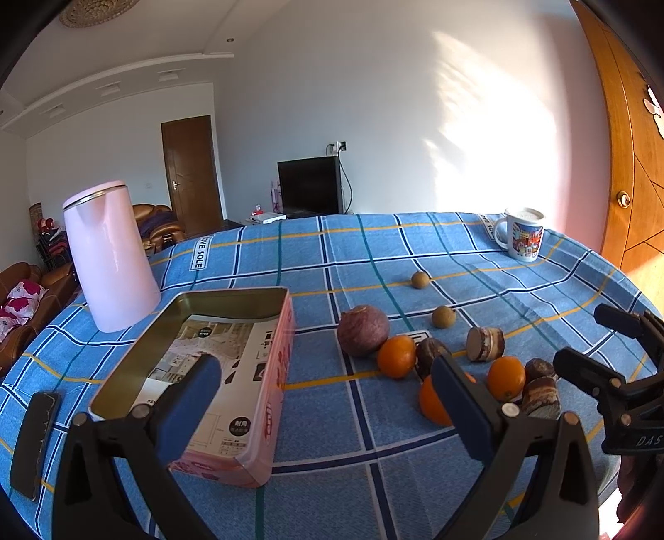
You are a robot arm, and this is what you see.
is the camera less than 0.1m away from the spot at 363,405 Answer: no
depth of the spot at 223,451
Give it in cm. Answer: roughly 14.8cm
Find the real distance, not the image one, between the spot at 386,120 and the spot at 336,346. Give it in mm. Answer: roughly 1502mm
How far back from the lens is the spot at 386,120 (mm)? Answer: roughly 1264mm
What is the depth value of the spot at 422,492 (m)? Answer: roughly 0.111m
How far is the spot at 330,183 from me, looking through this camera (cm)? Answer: roughly 162.3cm
